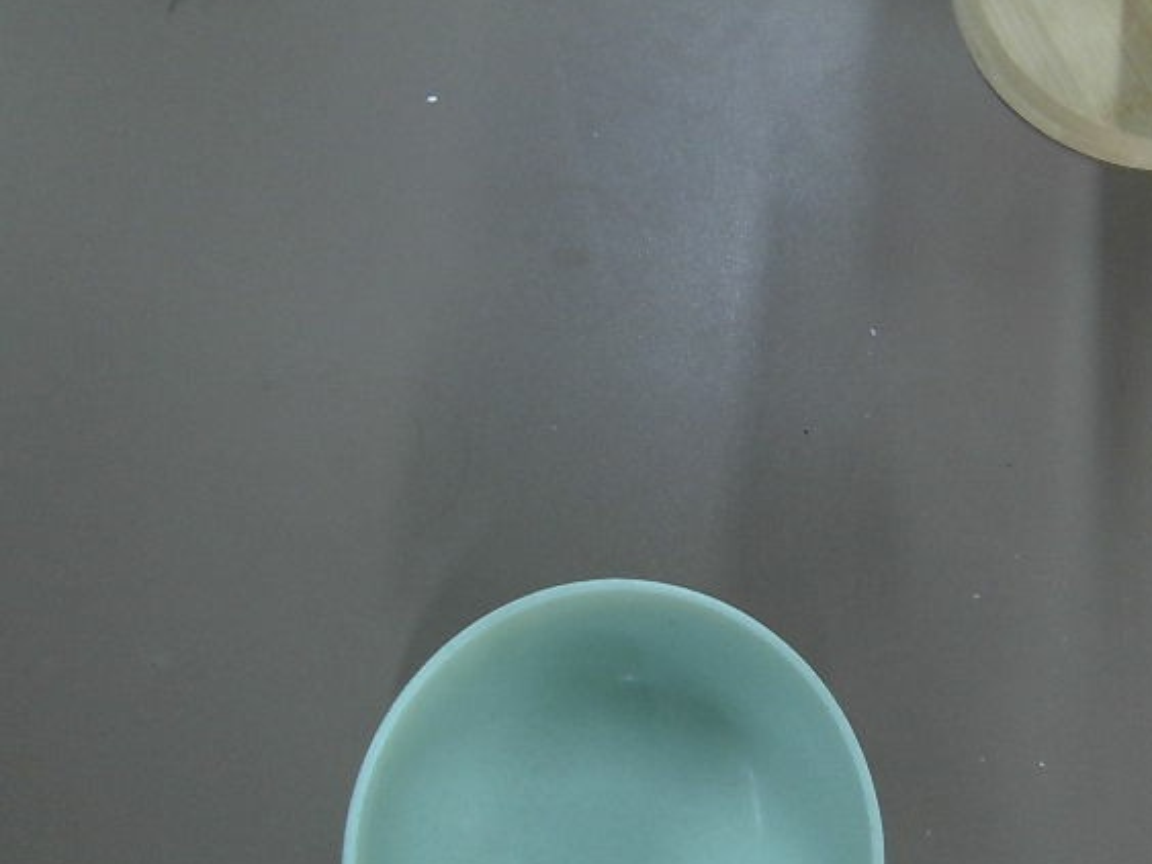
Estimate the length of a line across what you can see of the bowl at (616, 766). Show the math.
Physical span ≈ 12.7 cm
Edge pixels: (365, 760), (864, 760)
Span in pixels = 864 − 365 = 499 px
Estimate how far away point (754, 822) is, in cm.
28.2
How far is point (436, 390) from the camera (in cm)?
32.2
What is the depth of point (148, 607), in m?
0.300
